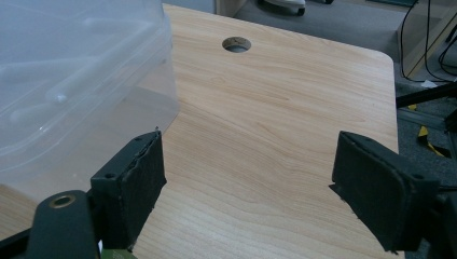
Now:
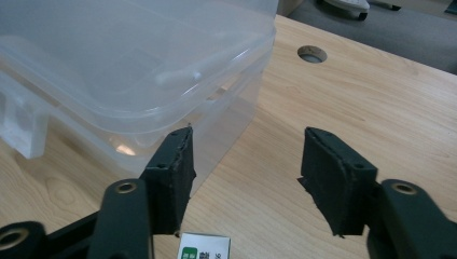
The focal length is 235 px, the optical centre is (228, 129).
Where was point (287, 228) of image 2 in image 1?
[213, 217]
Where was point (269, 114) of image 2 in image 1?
[194, 107]
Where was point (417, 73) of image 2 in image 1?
[334, 51]
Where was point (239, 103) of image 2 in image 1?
[148, 96]
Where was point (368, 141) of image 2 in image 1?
[291, 118]
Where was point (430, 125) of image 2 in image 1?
[347, 95]
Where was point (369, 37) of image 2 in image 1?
[309, 29]
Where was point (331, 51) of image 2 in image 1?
[255, 39]
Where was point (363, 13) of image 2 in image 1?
[301, 9]
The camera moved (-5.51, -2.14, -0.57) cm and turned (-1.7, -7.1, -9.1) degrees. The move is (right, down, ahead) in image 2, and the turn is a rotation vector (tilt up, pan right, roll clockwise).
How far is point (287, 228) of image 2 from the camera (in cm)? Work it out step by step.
In image 1: (213, 217)
Lens distortion: small
With the camera's turn undone = (213, 217) rotated by (1.7, 7.1, 9.1) degrees = (229, 208)
Disparity in x = 229 - 287 = -58 px
Pixels from centre = 229 - 228 = 1 px
Depth = (focal length * move right - pixels from centre * move ahead) / disparity = (235 * (-5.51) - 1 * (-0.57)) / (-58) = (-1294.85 - (-0.57)) / (-58) = -1294.28 / (-58) = 22.3 cm
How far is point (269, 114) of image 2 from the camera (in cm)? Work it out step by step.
In image 1: (194, 107)
Lens distortion: small
With the camera's turn undone = (194, 107) rotated by (1.7, 7.1, 9.1) degrees = (228, 97)
Disparity in x = 228 - 269 = -41 px
Pixels from centre = 228 - 228 = 0 px
Depth = (focal length * move right - pixels from centre * move ahead) / disparity = (235 * (-5.51) - 0 * (-0.57)) / (-41) = (-1294.85 - 0) / (-41) = -1294.85 / (-41) = 31.6 cm
